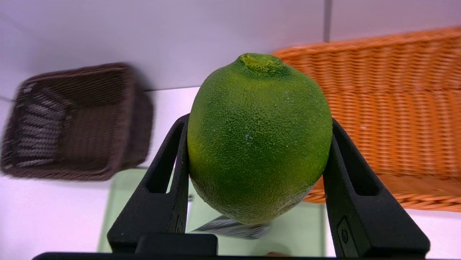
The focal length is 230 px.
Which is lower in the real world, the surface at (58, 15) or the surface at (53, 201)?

The surface at (53, 201)

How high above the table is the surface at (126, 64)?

Approximately 103 mm

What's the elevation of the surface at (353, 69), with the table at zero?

Approximately 55 mm

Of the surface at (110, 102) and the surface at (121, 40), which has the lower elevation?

The surface at (110, 102)

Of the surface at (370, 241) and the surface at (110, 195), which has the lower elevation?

The surface at (110, 195)

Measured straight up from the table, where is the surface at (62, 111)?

Approximately 30 mm

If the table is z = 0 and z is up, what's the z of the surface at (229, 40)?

Approximately 118 mm

